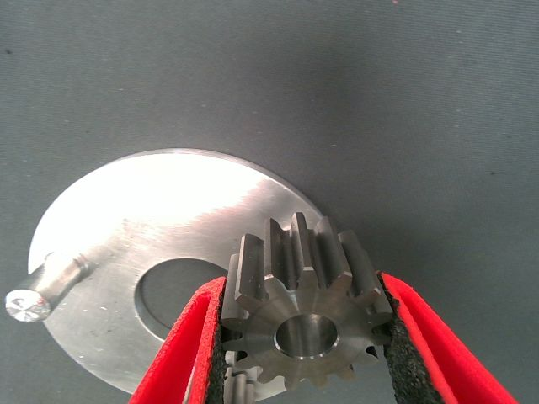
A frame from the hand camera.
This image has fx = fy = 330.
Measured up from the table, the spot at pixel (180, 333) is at 62 millimeters.
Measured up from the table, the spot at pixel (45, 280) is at 24 millimeters.
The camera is 117 millimeters above the table.
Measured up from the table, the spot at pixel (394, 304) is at 55 millimeters.
